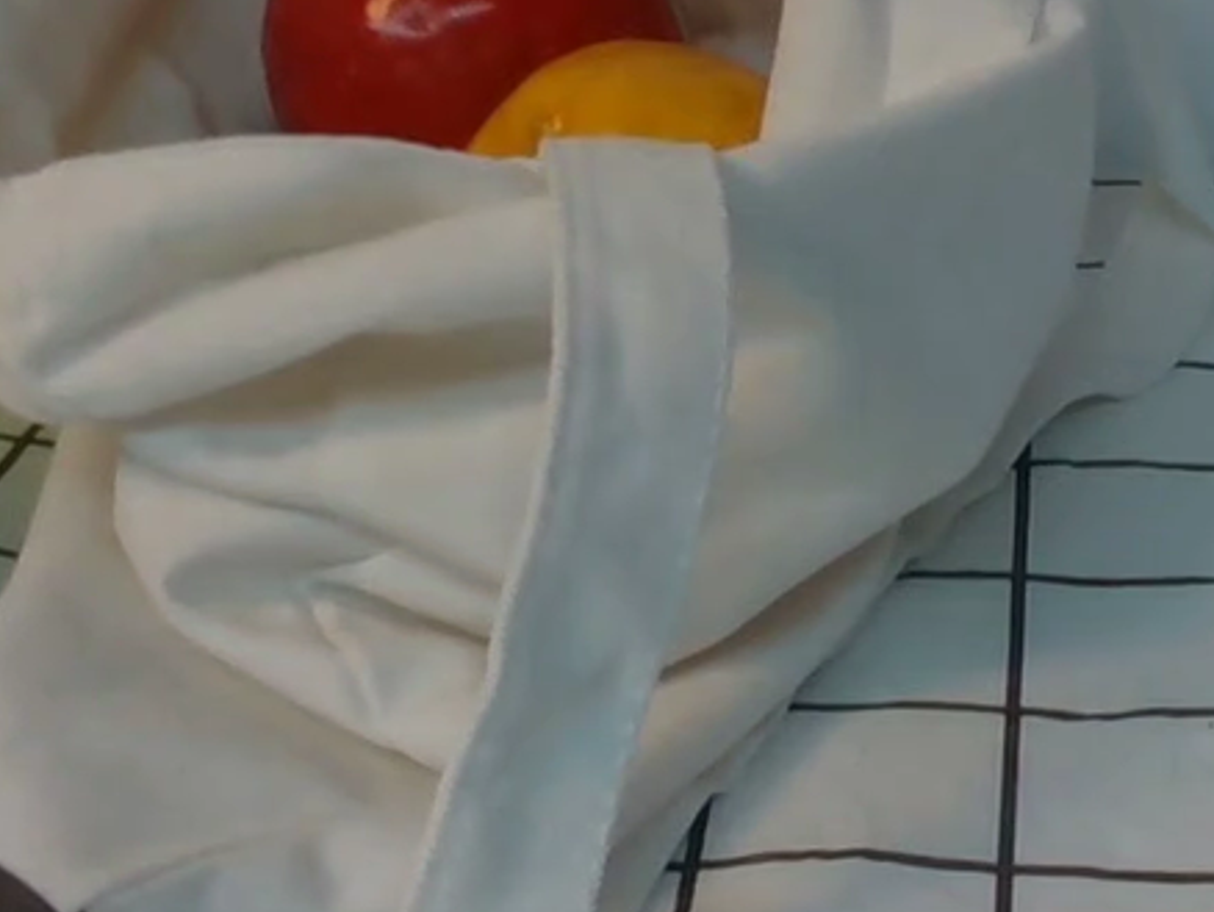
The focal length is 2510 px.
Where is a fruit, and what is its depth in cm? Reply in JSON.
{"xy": [622, 101], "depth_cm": 46.0}
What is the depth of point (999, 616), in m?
0.452
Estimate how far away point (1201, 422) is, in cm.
51.0
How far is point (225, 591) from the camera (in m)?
0.406
